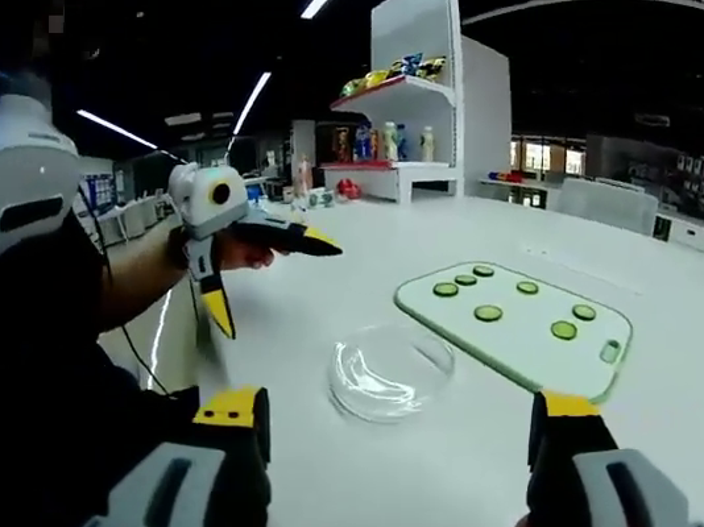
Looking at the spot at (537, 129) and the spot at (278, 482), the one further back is the spot at (537, 129).
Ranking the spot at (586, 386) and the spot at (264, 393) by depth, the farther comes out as the spot at (586, 386).
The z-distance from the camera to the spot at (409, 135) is 52.0 inches.
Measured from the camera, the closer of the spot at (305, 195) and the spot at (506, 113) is the spot at (305, 195).
